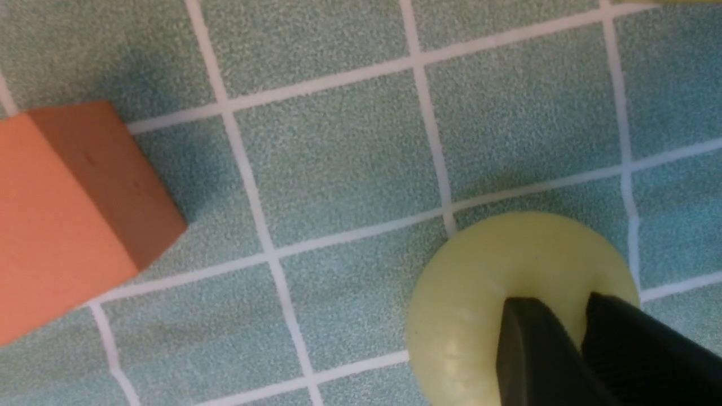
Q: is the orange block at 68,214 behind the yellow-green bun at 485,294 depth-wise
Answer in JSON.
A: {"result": false}
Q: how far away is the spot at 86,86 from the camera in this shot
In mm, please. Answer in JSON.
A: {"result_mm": 120}
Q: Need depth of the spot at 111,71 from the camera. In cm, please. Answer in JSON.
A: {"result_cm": 11.9}
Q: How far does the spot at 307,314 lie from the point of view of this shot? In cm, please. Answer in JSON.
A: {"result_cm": 13.9}
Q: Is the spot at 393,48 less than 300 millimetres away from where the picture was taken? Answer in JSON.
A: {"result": true}
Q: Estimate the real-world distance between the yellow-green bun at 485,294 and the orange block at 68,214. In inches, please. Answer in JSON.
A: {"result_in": 3.3}
